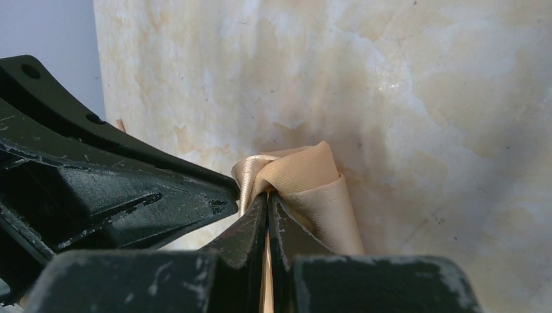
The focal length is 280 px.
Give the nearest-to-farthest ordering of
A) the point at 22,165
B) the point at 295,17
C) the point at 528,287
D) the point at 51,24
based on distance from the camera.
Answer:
the point at 528,287, the point at 22,165, the point at 295,17, the point at 51,24

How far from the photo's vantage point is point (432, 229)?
106 millimetres

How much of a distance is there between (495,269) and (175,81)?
256mm

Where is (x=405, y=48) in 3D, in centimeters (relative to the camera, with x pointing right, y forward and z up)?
(4.7, 10.2, 4.0)

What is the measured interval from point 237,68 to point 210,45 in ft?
0.121

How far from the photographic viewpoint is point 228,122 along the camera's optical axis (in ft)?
0.662

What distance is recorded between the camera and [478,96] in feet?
0.289

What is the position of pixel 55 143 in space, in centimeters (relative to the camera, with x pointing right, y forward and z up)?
(-8.9, 11.2, 0.6)

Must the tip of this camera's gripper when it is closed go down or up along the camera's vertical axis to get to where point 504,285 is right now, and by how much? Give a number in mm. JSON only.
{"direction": "down", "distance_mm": 21}

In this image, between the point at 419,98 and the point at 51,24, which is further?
the point at 51,24

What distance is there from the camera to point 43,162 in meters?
0.107

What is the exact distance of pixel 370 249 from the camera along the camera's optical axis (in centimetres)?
12.9

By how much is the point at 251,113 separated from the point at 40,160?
0.108 metres

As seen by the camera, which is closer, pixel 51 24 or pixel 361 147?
pixel 361 147

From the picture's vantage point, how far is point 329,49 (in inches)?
4.98

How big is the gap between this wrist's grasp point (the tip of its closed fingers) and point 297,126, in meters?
0.041

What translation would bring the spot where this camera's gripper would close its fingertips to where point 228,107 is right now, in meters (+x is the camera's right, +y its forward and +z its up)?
(-0.030, 0.049, 0.056)

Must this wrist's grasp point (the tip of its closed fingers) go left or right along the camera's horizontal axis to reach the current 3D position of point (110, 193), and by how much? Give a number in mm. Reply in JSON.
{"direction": "left", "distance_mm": 68}

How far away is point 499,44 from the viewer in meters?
0.082

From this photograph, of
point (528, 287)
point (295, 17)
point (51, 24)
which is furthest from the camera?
point (51, 24)

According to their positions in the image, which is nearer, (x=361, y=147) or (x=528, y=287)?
(x=528, y=287)

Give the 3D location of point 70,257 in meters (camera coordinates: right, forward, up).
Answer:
(-0.024, 0.033, -0.012)

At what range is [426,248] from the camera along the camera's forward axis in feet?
0.358

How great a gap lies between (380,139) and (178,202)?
9.2 centimetres

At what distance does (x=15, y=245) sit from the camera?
11.4 cm

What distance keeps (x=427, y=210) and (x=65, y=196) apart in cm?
14.9
